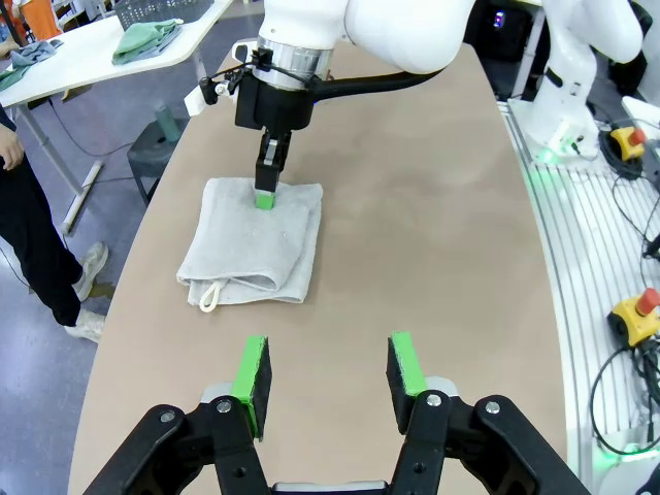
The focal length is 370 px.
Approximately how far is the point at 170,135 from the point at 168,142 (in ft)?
0.099

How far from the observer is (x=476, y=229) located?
19.51 inches

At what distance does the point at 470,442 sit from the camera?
0.305 feet

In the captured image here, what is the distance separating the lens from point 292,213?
0.522m

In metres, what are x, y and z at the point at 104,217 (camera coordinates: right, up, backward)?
(-1.195, 0.199, -1.743)

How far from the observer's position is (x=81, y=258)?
1.612 metres

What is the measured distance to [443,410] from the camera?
0.308 feet

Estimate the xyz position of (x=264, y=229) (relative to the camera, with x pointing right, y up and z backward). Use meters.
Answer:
(-0.088, 0.034, -0.509)

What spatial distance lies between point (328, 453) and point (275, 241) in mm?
276

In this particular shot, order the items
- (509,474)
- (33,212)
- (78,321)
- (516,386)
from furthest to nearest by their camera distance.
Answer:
(78,321) → (33,212) → (516,386) → (509,474)

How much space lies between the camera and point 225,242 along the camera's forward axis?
50.2cm

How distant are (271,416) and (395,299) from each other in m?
0.200

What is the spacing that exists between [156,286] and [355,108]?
0.454 metres

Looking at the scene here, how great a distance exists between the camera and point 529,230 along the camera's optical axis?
0.490 meters

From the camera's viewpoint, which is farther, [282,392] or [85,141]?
[85,141]

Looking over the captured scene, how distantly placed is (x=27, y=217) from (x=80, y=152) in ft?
4.726

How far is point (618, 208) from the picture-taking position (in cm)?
67.8

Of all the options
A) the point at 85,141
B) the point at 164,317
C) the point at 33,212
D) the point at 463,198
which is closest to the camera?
the point at 164,317

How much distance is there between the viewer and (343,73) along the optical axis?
0.716 metres

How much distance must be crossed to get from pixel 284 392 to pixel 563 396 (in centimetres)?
33.1

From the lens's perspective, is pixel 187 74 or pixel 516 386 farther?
pixel 187 74

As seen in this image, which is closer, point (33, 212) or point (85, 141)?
point (33, 212)

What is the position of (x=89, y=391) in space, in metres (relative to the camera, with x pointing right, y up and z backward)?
(-0.311, -0.178, -0.393)
